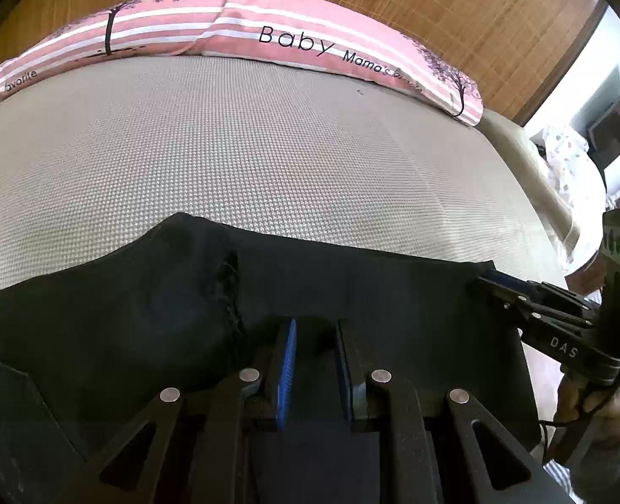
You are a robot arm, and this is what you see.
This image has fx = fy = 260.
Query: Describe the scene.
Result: A black gripper reaches toward dark fabric, perhaps a garment, lying on a beige textured surface. A pink striped item with printed words lies along the far edge, in front of a brown woven-looking surface. Another black gripper device reaches in from the right.
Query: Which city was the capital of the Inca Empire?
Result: Cusco was the capital of the Inca Empire.
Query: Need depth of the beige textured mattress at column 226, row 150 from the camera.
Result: Approximately 173 mm
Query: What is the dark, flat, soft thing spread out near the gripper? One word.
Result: Fabric
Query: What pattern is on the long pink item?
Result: It has white stripes, along with printed words and dark tree designs.
